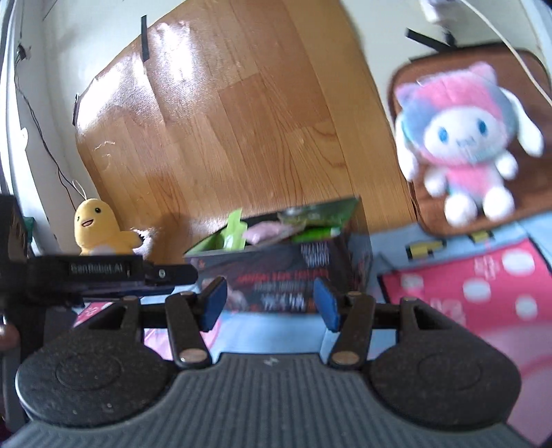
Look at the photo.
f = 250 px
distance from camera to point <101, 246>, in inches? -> Point <101, 246> sits about 19.0 inches away.
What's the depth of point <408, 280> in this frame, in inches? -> 9.1 inches.
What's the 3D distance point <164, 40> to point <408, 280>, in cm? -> Roughly 59.4 centimeters.
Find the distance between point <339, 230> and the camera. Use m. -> Looks like 0.212 meters.
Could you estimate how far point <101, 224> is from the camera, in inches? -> It's roughly 18.9 inches from the lens.
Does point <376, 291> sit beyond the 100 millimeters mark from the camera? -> Yes
